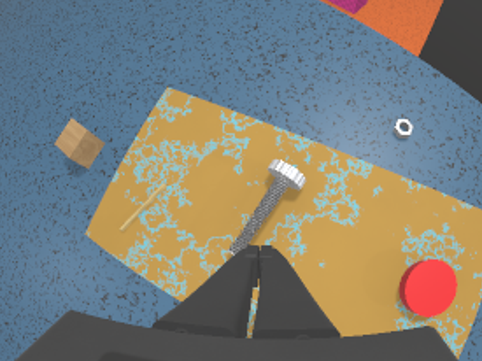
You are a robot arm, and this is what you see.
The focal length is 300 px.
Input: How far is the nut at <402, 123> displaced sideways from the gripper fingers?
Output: 151mm to the right
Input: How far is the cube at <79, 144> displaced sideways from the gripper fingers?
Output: 230mm to the left
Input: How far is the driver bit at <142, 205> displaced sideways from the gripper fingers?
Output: 141mm to the left
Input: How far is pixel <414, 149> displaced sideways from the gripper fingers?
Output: 164mm to the right
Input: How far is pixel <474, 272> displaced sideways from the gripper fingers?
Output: 221mm to the right
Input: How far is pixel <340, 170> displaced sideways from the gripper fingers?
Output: 76mm to the right
